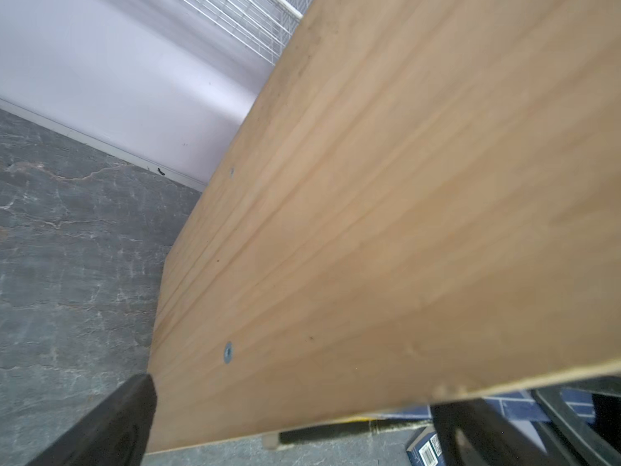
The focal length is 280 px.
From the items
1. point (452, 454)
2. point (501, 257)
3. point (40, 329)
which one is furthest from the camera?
point (40, 329)

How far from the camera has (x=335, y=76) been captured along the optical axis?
0.127m

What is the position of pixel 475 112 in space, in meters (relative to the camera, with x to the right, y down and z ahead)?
(0.040, -0.027, 0.072)

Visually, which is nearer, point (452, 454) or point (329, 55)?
point (452, 454)

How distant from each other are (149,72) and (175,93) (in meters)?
0.037

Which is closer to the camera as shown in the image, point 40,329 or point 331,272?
point 331,272

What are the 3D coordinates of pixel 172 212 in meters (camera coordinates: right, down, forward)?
(-0.208, -0.029, 0.403)

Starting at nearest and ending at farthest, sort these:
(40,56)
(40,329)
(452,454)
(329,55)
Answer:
(452,454) < (329,55) < (40,329) < (40,56)

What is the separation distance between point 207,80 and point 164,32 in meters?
0.067

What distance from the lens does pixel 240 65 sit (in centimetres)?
36.3

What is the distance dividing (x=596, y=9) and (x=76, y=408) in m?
0.376

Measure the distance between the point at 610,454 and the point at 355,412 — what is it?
0.172 m

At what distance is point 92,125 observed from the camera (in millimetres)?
382

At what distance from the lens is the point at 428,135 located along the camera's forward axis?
8.1 centimetres

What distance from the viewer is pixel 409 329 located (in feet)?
0.234

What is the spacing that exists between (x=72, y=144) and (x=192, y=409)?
38.1cm

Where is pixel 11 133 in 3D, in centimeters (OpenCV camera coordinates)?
(-36.8, -11.5, 31.2)

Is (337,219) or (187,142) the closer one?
(337,219)

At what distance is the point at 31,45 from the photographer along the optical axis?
0.302 meters

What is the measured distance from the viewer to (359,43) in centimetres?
11.8

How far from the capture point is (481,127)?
0.228 ft

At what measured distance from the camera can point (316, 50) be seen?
149 mm

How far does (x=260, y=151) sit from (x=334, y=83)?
0.228 ft
